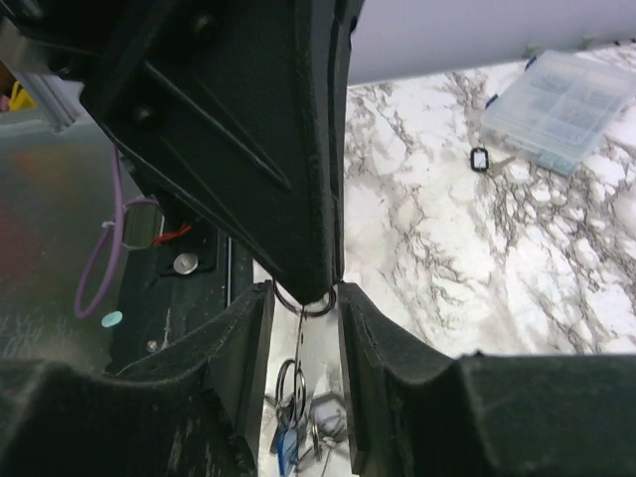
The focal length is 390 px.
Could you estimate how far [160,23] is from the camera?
89 millimetres

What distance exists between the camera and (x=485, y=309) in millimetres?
393

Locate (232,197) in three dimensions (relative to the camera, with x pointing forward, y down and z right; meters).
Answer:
(0.113, -0.013, -0.026)

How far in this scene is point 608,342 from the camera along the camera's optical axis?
36.0cm

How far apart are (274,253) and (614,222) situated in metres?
0.475

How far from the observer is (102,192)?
55.7 cm

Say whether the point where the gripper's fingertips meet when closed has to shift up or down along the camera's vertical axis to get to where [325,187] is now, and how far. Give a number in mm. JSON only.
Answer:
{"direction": "up", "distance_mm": 34}

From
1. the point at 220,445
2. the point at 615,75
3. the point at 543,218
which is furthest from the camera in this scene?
the point at 615,75

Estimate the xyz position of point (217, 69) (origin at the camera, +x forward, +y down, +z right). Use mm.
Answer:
(100, -45, -27)

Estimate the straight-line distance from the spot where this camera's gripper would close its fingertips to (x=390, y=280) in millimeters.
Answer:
288

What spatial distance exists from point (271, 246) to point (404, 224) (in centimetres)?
37.2

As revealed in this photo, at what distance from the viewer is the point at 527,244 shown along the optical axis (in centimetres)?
43.3

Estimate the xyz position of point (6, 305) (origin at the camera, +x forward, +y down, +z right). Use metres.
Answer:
(0.455, 0.076, -0.372)

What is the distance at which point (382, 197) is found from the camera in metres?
0.498

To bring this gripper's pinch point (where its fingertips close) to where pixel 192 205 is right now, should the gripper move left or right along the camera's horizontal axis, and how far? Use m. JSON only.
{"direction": "left", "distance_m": 0.031}

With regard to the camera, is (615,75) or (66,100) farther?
(66,100)

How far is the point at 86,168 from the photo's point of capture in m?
0.594

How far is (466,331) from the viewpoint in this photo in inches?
15.02

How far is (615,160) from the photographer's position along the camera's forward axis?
494 mm

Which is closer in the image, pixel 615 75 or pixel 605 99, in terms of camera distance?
pixel 605 99

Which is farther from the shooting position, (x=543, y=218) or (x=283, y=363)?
(x=543, y=218)

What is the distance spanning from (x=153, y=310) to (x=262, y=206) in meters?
0.373

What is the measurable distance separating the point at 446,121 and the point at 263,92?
53.4 centimetres

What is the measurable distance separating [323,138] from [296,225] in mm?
25

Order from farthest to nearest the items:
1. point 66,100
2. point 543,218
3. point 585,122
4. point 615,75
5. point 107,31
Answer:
1. point 66,100
2. point 615,75
3. point 585,122
4. point 543,218
5. point 107,31

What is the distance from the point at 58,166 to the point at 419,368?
703mm

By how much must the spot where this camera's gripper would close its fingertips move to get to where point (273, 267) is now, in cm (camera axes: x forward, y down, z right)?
(-3.2, -1.2, -0.8)
